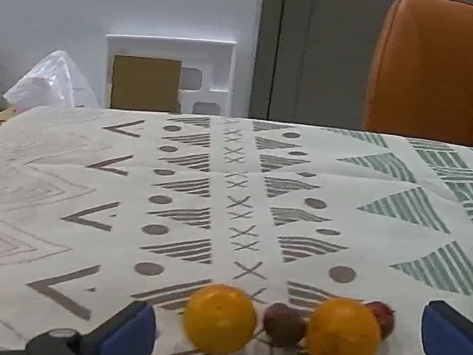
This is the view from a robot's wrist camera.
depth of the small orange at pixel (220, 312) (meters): 0.25
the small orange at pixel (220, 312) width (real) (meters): 0.04
